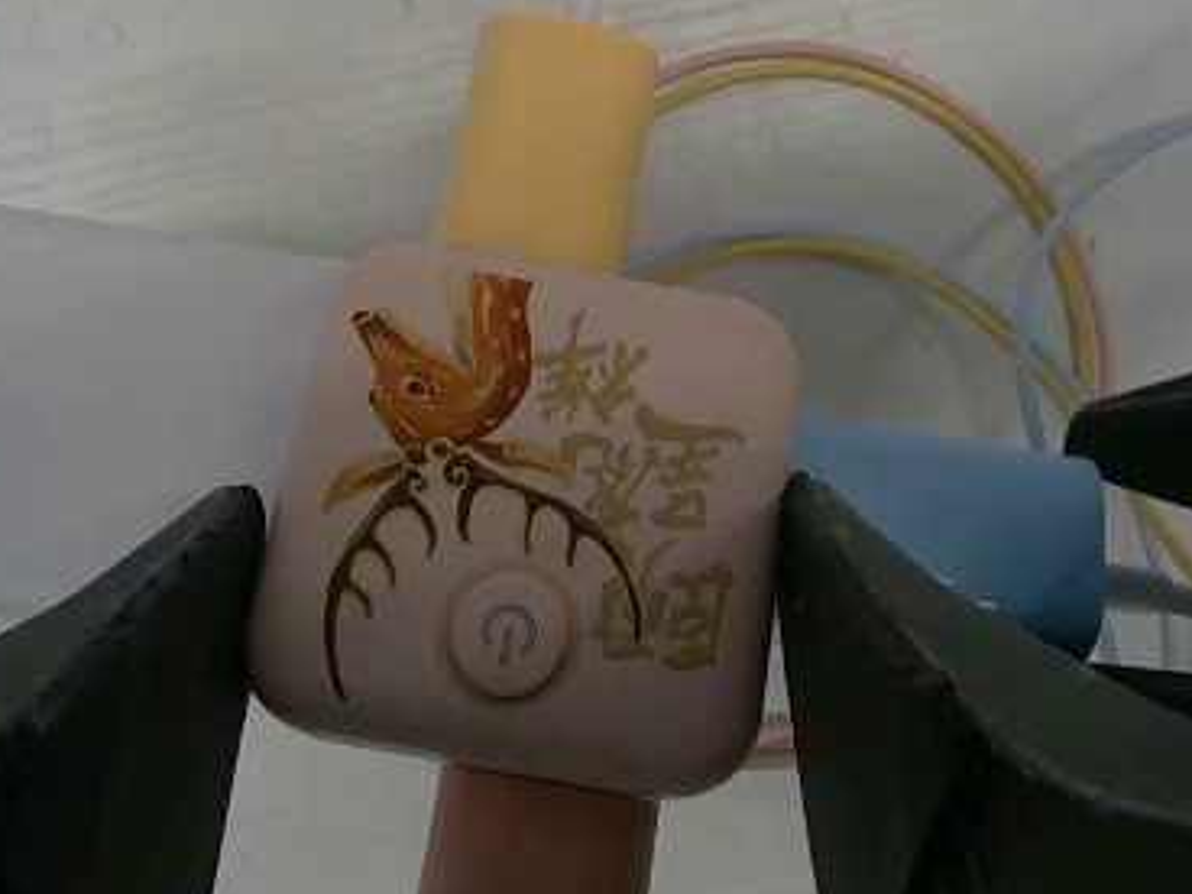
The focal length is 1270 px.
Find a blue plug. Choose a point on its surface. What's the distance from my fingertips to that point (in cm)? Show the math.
Where the fingertips would meet: at (527, 501), depth ≈ 14.8 cm
Blue plug: at (1005, 523), depth ≈ 15.2 cm
Ahead = object depth - fingertip depth = 15.2 - 14.8 = 0.4 cm
Right of the fingertips ≈ 5.8 cm
Down from the fingertips ≈ 0.3 cm
Straight-line distance = √(ahead² + right² + down²) = √(0.4² + 5.8² + 0.3²) = 5.8 cm
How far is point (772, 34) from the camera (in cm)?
26.1
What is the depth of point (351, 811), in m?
0.26
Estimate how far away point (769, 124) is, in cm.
26.2
